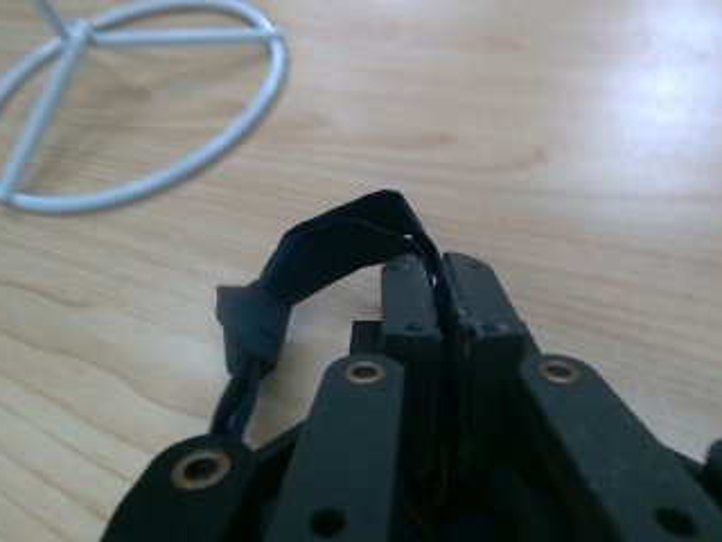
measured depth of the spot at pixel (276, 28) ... 214 millimetres.
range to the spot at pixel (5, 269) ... 172 millimetres.
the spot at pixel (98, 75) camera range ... 232 millimetres.
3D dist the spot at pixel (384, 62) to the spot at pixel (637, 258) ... 125 millimetres.
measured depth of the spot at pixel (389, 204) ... 113 millimetres.
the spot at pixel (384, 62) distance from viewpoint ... 199 millimetres.
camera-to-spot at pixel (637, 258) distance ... 130 millimetres.
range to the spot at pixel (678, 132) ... 151 millimetres.
